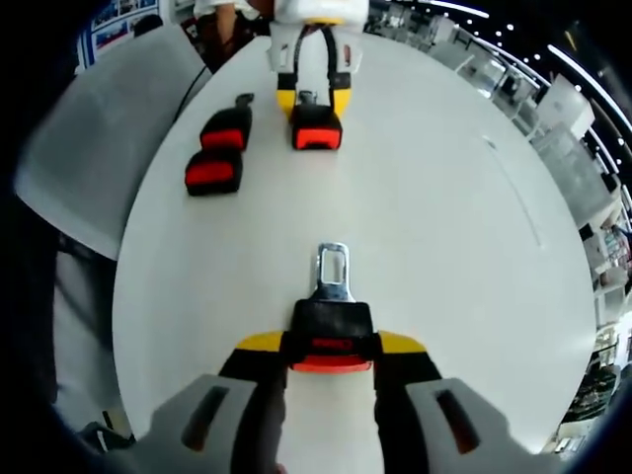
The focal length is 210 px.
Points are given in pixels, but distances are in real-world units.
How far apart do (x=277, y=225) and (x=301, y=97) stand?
0.220 m

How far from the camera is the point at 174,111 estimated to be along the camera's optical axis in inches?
9.33

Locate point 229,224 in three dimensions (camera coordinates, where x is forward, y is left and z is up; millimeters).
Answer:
(159, 76, 14)

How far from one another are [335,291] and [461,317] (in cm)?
12.1

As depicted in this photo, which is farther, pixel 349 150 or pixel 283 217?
pixel 349 150

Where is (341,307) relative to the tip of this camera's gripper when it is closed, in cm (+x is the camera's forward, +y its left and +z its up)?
(0.1, -0.8, 2.0)

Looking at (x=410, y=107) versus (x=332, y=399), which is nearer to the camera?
(x=332, y=399)

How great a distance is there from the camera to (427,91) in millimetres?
378

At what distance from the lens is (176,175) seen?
175 mm

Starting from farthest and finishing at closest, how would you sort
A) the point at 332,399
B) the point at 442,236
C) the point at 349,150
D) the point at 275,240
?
the point at 349,150, the point at 442,236, the point at 275,240, the point at 332,399

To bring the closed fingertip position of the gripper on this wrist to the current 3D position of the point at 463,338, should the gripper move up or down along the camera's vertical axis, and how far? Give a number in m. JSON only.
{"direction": "down", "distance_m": 0.025}

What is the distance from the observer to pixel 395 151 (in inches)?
8.92

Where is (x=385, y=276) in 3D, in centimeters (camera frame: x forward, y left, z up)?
(15.7, -5.0, -2.7)

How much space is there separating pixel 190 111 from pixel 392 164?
1.023 ft

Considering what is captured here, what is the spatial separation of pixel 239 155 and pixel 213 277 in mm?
109

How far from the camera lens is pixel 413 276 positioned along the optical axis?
0.160m

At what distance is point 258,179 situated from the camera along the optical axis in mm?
182

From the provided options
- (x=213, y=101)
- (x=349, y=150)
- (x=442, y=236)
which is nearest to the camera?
(x=442, y=236)

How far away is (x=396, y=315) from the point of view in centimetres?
14.5

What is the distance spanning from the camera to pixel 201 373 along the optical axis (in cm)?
10.7

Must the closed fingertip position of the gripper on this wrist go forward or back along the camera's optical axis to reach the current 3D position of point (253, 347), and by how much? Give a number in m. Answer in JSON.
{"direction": "back", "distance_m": 0.043}

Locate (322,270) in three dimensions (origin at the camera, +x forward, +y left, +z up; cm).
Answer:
(14.9, 0.0, -2.1)

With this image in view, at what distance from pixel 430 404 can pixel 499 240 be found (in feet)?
0.810

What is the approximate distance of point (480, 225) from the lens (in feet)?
0.648

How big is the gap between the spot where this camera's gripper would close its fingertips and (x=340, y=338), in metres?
0.019

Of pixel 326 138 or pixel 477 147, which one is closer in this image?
pixel 326 138

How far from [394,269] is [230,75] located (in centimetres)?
46.8
